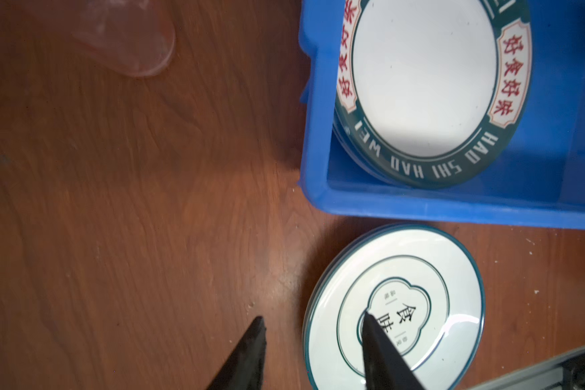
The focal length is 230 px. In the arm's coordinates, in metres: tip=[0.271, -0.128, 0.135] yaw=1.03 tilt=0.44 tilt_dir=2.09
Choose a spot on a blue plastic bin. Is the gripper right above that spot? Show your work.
Blue plastic bin: pixel (564, 177)
Where the gripper would land: (284, 242)
Offset right in the picture ≈ 0.350 m
Offset up in the picture ≈ 0.058 m
Picture right, in the arm's axes = (cos(yaw), sin(yaw)) = (cos(1.03), sin(1.03)) = (0.515, 0.857)
Picture up, in the arm's axes = (-sin(yaw), cos(yaw)) = (-0.857, 0.515)
Move = offset right × picture right + offset up × picture up = 0.350 × (0.515, 0.857) + 0.058 × (-0.857, 0.515) = (0.131, 0.330) m
Goal = tip + move = (0.271, -0.128) + (0.131, 0.330) = (0.402, 0.202) m
Distance to move = √(0.131² + 0.330²) = 0.355 m
Lined up (within 0.02 m)? 0.355 ≥ 0.02, so no
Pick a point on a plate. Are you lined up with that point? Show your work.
Plate: pixel (404, 275)
Where the gripper would land: (284, 242)
Offset right in the picture ≈ 0.125 m
Offset up in the picture ≈ -0.038 m
Picture right, in the arm's axes = (cos(yaw), sin(yaw)) = (cos(1.03), sin(1.03)) = (0.515, 0.857)
Picture up, in the arm's axes = (-sin(yaw), cos(yaw)) = (-0.857, 0.515)
Move = offset right × picture right + offset up × picture up = 0.125 × (0.515, 0.857) + (-0.038) × (-0.857, 0.515) = (0.097, 0.088) m
Goal = tip + move = (0.271, -0.128) + (0.097, 0.088) = (0.368, -0.040) m
Distance to move = √(0.097² + 0.088²) = 0.131 m
Lined up (within 0.02 m)? 0.131 ≥ 0.02, so no
